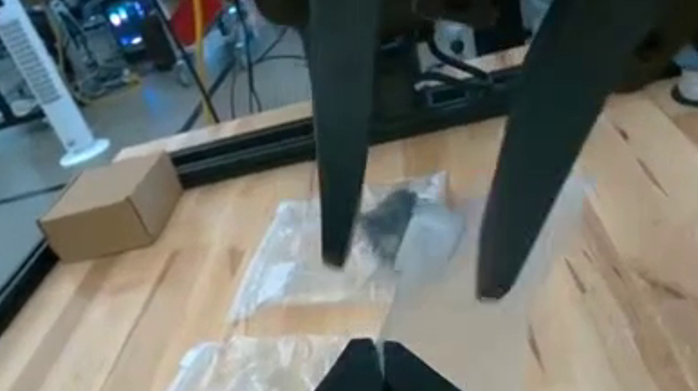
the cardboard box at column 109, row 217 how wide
14.3 centimetres or so.
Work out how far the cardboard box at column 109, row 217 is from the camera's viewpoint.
54.7 centimetres, roughly.
